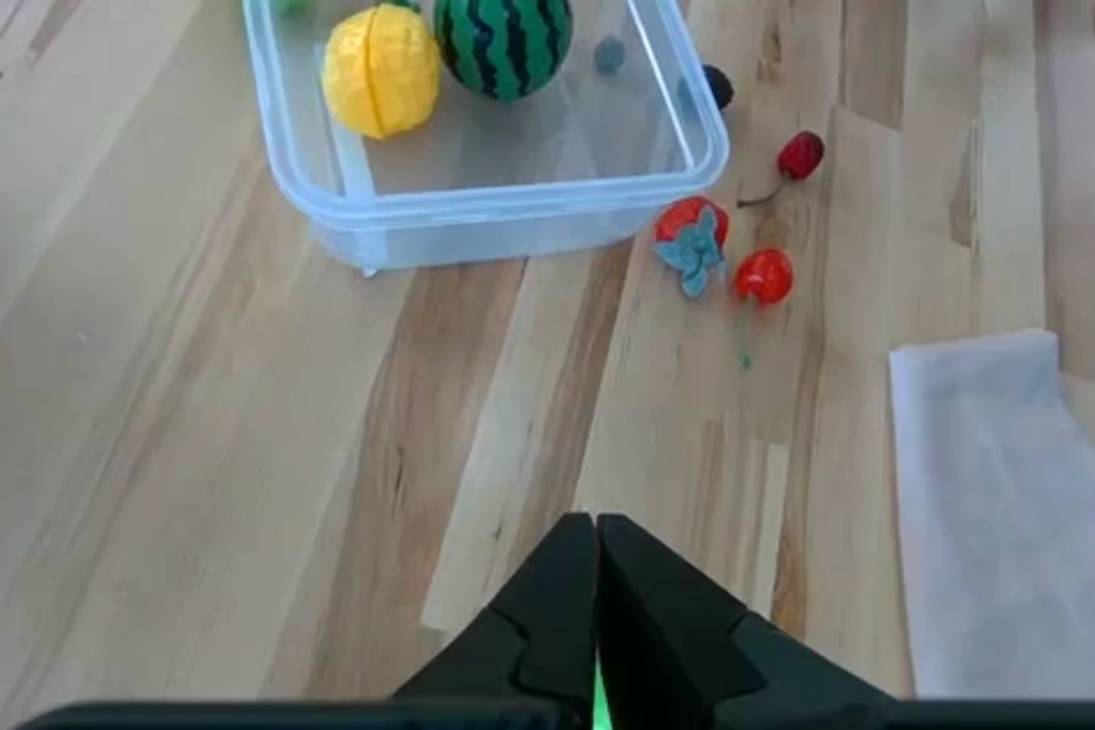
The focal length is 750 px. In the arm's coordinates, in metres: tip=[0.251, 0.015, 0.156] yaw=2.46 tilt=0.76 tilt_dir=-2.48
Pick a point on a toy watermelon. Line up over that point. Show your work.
Toy watermelon: pixel (500, 35)
Going straight down, the gripper lands at: (471, 656)
Gap right in the picture ≈ -0.003 m
Gap up in the picture ≈ 0.232 m
Picture right, in the arm's axes = (cos(yaw), sin(yaw)) = (cos(2.46), sin(2.46)) = (-0.777, 0.630)
Picture up, in the arm's axes = (-sin(yaw), cos(yaw)) = (-0.630, -0.777)
Move = gap right × picture right + gap up × picture up = -0.003 × (-0.777, 0.630) + 0.232 × (-0.630, -0.777) = (-0.144, -0.182) m
New position = tip + move = (0.251, 0.015) + (-0.144, -0.182) = (0.107, -0.167) m
Distance to move = √((-0.144)² + (-0.182)²) = 0.232 m
Lined up before the move (within 0.02 m)? 0.232 ≥ 0.02, so no
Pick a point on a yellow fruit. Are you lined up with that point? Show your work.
Yellow fruit: pixel (382, 61)
Going straight down, the gripper lands at: (471, 656)
Gap right in the picture ≈ -0.048 m
Gap up in the picture ≈ 0.229 m
Picture right, in the arm's axes = (cos(yaw), sin(yaw)) = (cos(2.46), sin(2.46)) = (-0.777, 0.630)
Picture up, in the arm's axes = (-sin(yaw), cos(yaw)) = (-0.630, -0.777)
Move = gap right × picture right + gap up × picture up = -0.048 × (-0.777, 0.630) + 0.229 × (-0.630, -0.777) = (-0.107, -0.208) m
New position = tip + move = (0.251, 0.015) + (-0.107, -0.208) = (0.144, -0.193) m
Distance to move = √((-0.107)² + (-0.208)²) = 0.234 m
Lined up (within 0.02 m)? 0.234 ≥ 0.02, so no
